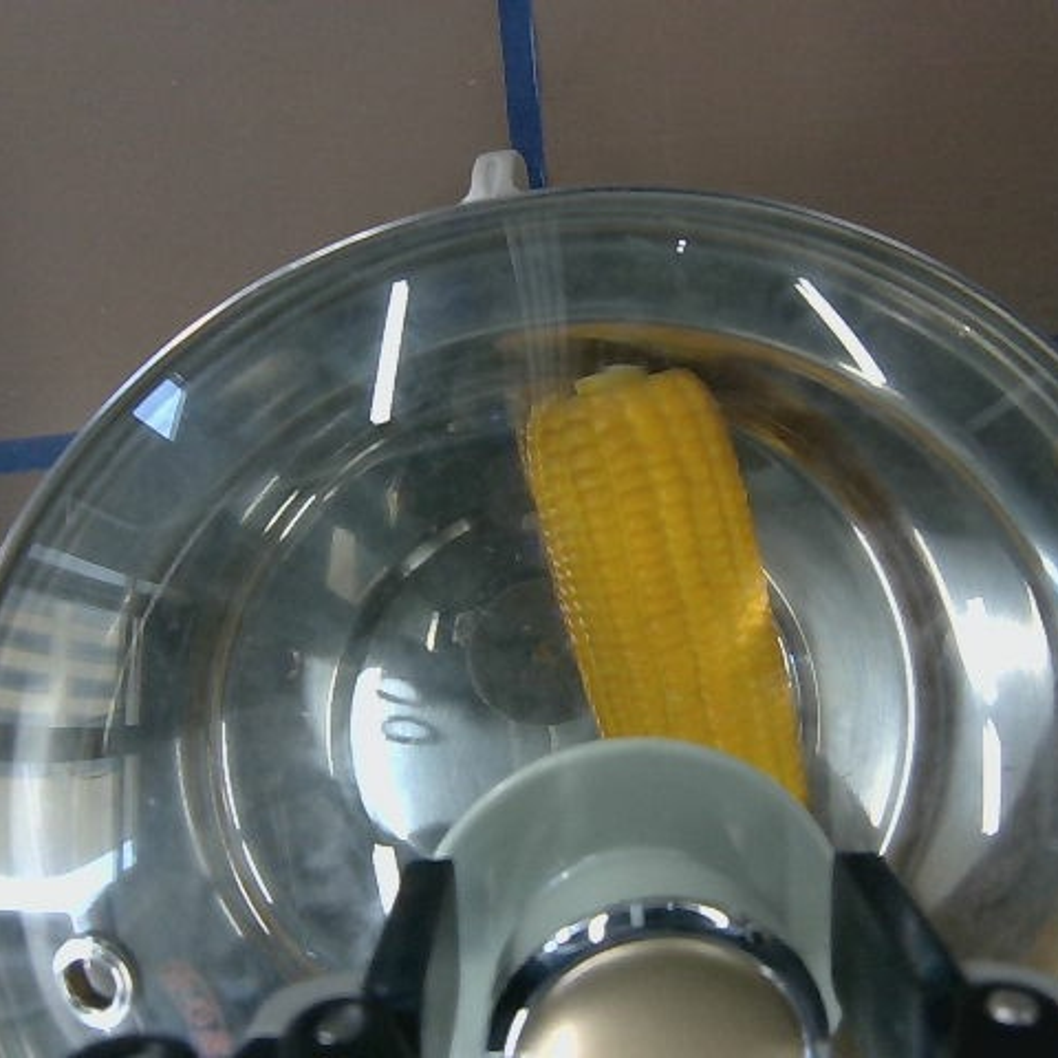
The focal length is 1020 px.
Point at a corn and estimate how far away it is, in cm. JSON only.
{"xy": [631, 461], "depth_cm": 21.9}
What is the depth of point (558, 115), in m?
0.306
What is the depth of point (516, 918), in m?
0.147
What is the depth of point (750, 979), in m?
0.133
